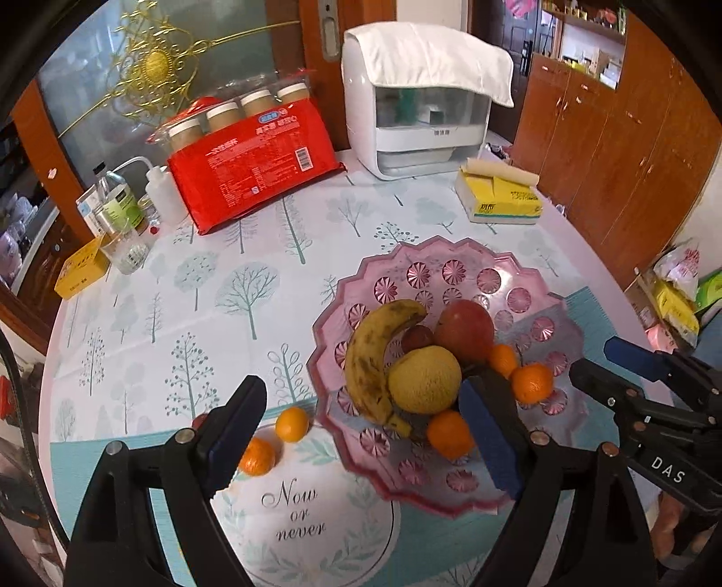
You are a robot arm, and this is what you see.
| the spot at pixel (x=304, y=378) depth | 29 centimetres |
| the spot at pixel (x=422, y=106) depth (from camera) | 36 centimetres |
| the spot at pixel (x=243, y=326) range from camera | 33 centimetres |
| distance to the spot at pixel (x=571, y=260) minus distance to the spot at pixel (x=364, y=76) | 7 centimetres |
| the spot at pixel (x=124, y=294) depth (from camera) | 37 centimetres |
| line length the spot at pixel (x=560, y=314) to the spot at pixel (x=243, y=326) | 37 centimetres |
